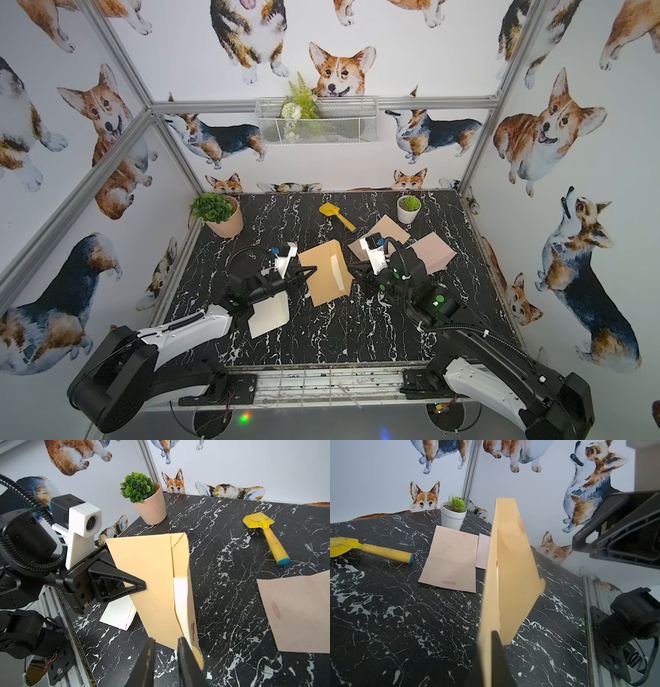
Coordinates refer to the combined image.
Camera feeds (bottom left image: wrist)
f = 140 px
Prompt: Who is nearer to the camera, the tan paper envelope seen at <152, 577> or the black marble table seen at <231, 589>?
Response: The tan paper envelope

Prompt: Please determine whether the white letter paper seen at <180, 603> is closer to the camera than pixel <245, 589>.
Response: Yes

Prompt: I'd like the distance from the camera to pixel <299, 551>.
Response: 33.7 cm

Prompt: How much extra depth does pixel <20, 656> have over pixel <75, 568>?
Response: 14.3 cm

